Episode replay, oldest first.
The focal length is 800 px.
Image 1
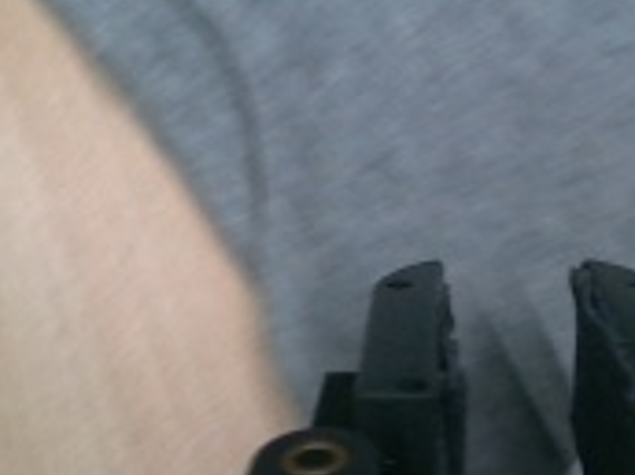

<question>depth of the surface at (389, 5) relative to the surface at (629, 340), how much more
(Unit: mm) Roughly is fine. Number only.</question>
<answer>85</answer>
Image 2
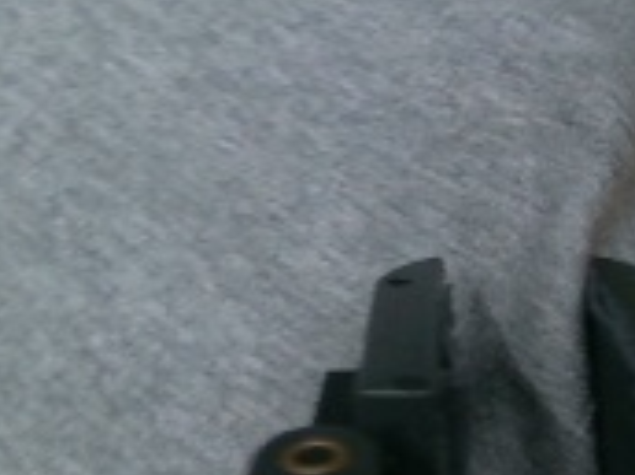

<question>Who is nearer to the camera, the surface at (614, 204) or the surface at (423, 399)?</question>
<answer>surface at (423, 399)</answer>
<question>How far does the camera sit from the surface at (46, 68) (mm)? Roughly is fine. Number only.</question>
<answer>129</answer>
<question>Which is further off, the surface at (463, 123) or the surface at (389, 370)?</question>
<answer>surface at (463, 123)</answer>
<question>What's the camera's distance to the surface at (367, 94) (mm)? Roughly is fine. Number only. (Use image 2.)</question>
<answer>113</answer>
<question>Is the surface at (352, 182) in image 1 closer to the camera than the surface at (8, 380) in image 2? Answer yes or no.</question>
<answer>no</answer>
